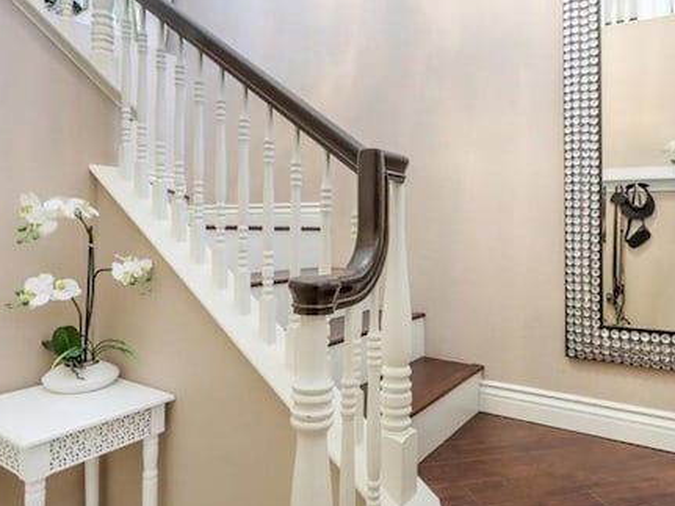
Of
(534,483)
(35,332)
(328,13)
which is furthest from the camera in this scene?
(328,13)

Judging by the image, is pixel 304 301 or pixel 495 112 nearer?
pixel 304 301

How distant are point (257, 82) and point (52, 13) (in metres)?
0.98

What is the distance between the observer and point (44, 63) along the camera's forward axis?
188 centimetres

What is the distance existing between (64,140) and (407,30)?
5.12 feet

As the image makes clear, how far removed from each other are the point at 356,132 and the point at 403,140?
0.93 ft

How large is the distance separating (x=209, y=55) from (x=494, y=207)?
129 cm

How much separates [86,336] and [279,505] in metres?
0.95

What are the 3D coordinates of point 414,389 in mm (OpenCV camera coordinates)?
(289, 503, 1867)

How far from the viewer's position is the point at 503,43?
2115mm

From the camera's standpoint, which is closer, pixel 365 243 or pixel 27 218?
pixel 365 243

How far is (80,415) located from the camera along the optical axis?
1.58 meters

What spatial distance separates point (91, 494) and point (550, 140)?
7.28ft

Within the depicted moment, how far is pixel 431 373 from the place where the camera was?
2068 mm

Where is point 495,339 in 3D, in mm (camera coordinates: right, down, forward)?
(692, 373, 2156)

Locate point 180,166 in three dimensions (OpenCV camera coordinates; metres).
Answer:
(-0.54, -0.30, 1.78)

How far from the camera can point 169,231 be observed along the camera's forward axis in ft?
5.92

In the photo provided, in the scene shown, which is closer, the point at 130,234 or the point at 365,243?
the point at 365,243

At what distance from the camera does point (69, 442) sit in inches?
59.3

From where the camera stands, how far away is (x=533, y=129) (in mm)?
2051

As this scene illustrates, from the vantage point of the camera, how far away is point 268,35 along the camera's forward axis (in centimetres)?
292

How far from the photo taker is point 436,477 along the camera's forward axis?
166 cm

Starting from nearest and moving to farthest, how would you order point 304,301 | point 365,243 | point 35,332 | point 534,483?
point 304,301, point 365,243, point 534,483, point 35,332
